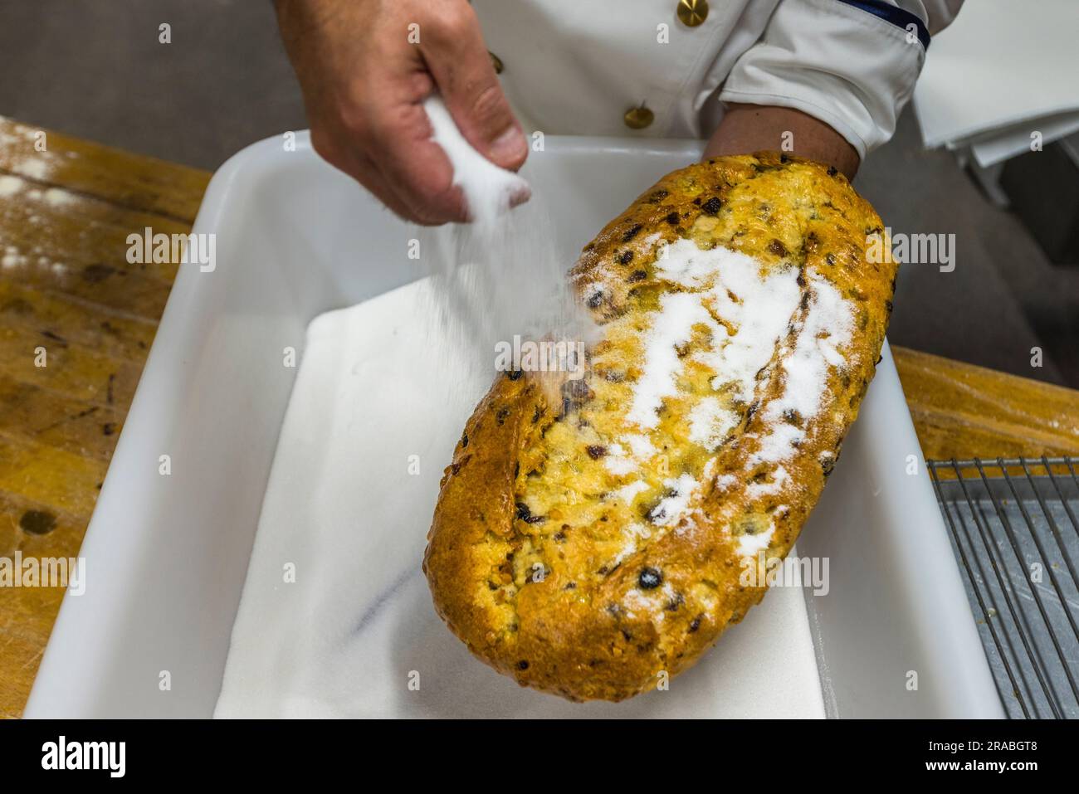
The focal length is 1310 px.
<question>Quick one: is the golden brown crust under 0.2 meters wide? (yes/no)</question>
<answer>Yes.</answer>
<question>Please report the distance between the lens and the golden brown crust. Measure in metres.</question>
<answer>0.602</answer>
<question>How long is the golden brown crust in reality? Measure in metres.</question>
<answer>0.275</answer>
